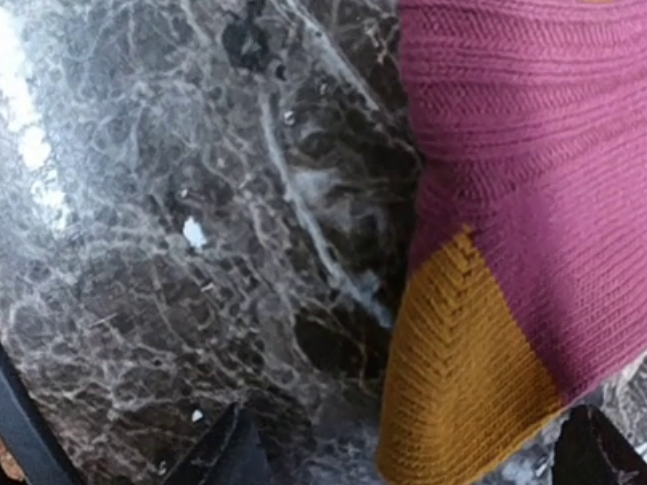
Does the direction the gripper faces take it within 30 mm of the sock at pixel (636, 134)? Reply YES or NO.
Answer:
NO
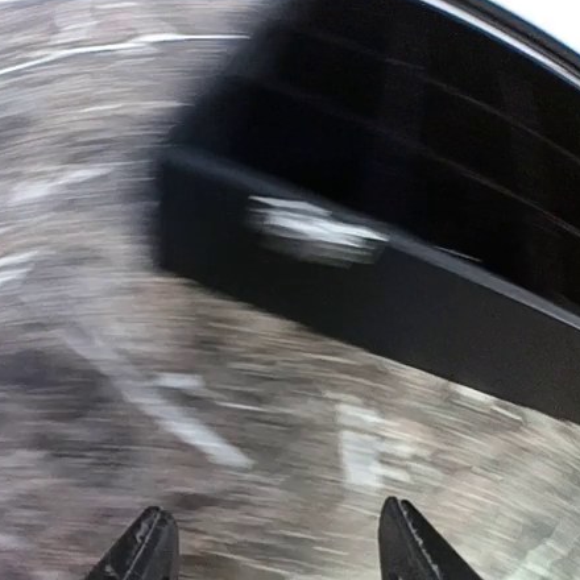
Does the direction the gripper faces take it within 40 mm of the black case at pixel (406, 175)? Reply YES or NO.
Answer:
NO
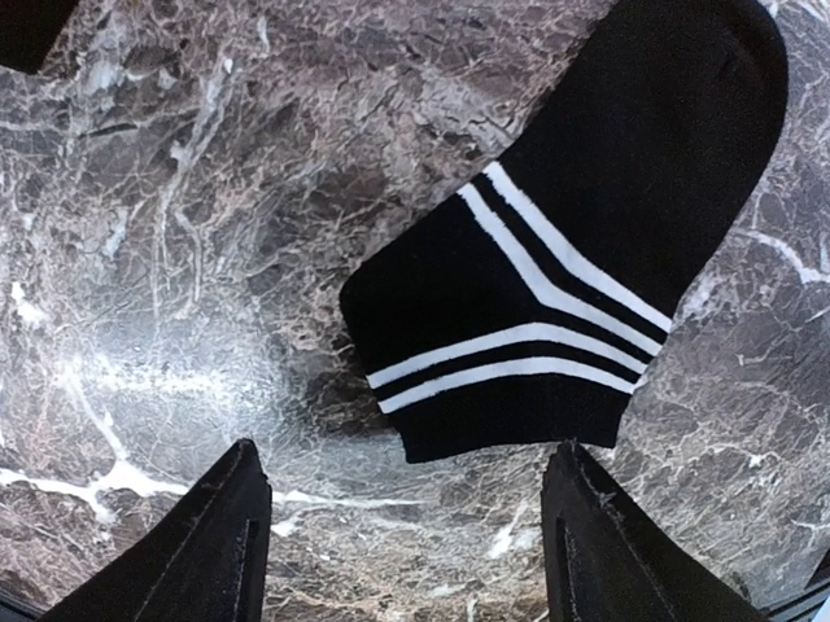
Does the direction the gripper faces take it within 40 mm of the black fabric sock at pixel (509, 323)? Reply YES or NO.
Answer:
YES
